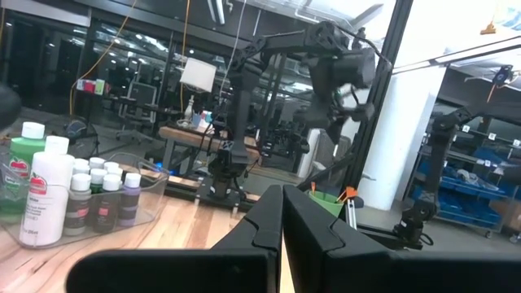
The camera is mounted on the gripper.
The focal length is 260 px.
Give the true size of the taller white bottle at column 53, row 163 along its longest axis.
0.164 metres.
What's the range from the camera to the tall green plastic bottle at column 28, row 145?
0.409 metres.
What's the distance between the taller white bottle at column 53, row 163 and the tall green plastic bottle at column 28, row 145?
0.083 metres.
